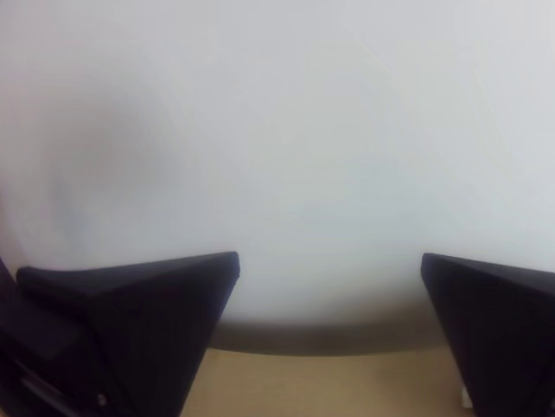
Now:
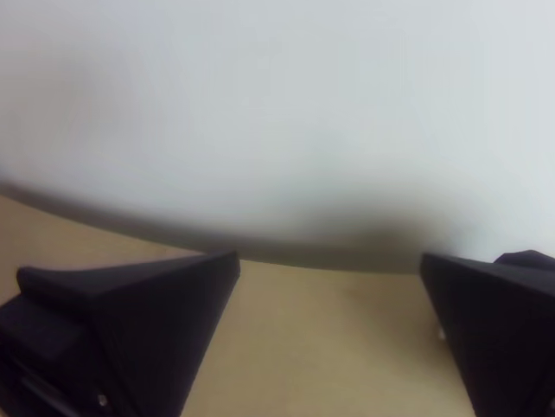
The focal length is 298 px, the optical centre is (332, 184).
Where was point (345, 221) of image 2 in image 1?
[374, 301]
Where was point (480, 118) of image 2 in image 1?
[485, 188]
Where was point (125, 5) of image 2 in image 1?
[125, 142]
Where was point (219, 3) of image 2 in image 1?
[209, 135]
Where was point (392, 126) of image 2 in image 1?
[400, 217]
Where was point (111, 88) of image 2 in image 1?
[135, 215]
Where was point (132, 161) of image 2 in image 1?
hidden
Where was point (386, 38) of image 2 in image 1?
[376, 139]
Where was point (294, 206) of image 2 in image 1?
[325, 296]
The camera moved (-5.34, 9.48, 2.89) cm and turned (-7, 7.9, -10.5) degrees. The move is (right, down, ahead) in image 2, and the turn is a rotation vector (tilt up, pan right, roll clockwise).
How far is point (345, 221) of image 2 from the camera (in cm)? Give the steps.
In image 1: (374, 301)
Lens distortion: too large to triangulate
Depth by eye ≈ 53.3 cm
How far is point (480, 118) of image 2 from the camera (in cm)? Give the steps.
In image 1: (485, 188)
Lens distortion: too large to triangulate
Depth by eye ≈ 41.8 cm
